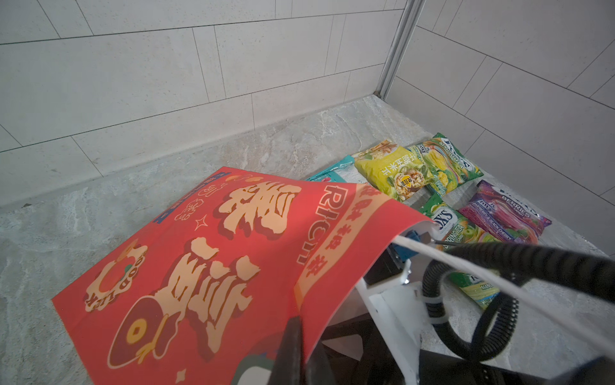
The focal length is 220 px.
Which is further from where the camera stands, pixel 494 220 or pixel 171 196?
pixel 494 220

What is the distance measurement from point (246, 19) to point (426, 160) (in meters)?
0.46

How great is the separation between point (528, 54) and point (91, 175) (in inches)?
36.53

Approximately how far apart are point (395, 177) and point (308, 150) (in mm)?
192

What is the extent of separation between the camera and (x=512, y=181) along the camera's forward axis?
56.0 cm

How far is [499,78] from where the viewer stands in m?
0.52

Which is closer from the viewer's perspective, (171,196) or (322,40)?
(171,196)

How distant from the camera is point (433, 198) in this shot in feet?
1.41

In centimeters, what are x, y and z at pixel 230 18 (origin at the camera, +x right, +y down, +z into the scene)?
(-12.5, -30.4, 38.3)

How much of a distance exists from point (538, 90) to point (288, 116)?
56.7 centimetres

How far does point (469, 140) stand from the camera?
61.1 centimetres

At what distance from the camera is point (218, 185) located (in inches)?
9.20

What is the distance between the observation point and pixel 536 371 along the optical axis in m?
0.29

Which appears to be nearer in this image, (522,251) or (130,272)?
(522,251)

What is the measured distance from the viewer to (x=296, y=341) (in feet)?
0.25

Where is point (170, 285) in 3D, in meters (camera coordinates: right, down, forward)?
(-0.102, 0.063, 0.168)

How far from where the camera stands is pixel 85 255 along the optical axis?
30.6 cm

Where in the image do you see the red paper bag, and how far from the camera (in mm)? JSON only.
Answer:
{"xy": [200, 267], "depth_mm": 167}
